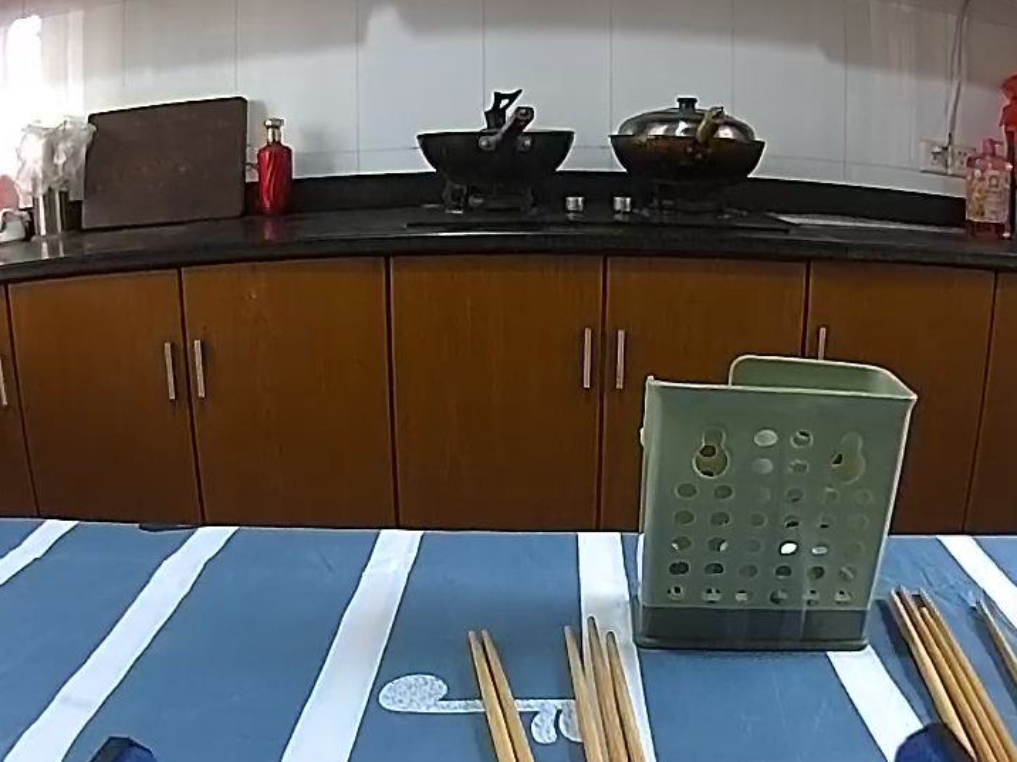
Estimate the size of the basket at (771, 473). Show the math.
Physical span ~ 15.6 cm
Edge pixels: (769, 648), (781, 357)
Span in the image = sqrt((781 - 769)**2 + (648 - 357)**2) = 291 px
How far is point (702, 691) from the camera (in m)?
0.412
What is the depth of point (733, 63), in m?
1.889
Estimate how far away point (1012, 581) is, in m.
0.518
